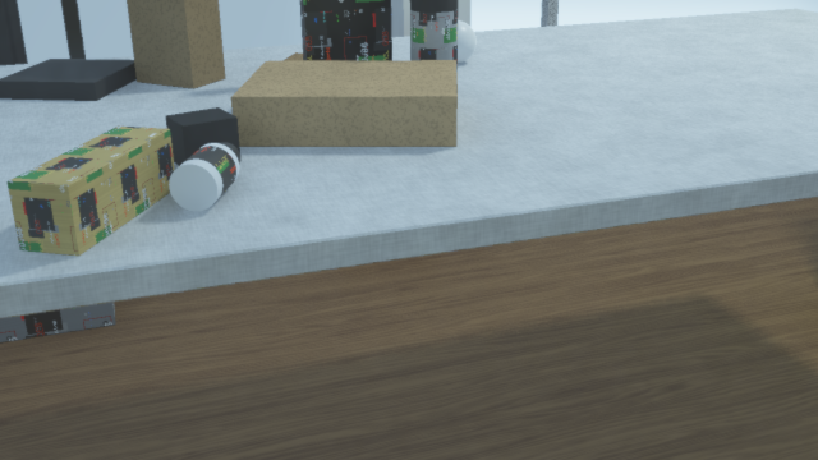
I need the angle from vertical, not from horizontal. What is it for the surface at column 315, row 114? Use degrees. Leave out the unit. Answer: 0
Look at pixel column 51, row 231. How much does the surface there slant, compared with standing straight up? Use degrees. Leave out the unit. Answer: 0
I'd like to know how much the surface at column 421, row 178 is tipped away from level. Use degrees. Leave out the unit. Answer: 0
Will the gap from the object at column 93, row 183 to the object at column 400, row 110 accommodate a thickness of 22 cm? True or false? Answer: False.
